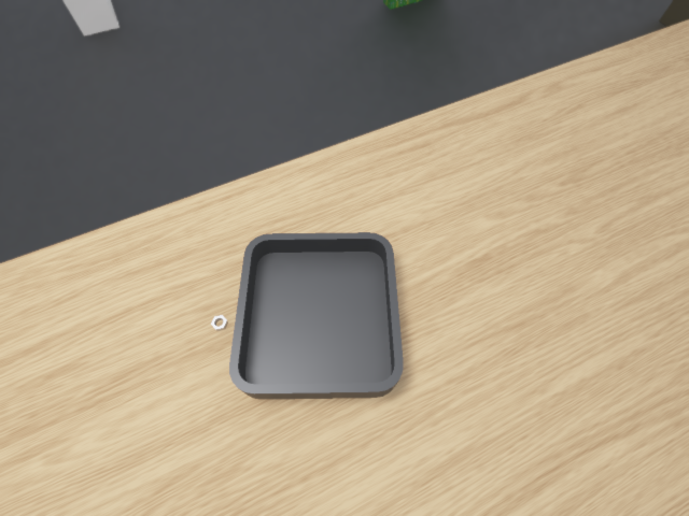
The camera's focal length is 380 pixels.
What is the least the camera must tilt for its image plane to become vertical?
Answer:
Approx. 61°.
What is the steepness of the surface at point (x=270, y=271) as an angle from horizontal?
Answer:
Approx. 0°.
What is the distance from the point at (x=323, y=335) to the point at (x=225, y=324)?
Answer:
Approx. 7cm.
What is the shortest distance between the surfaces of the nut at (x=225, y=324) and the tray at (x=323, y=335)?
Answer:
Approx. 1cm.
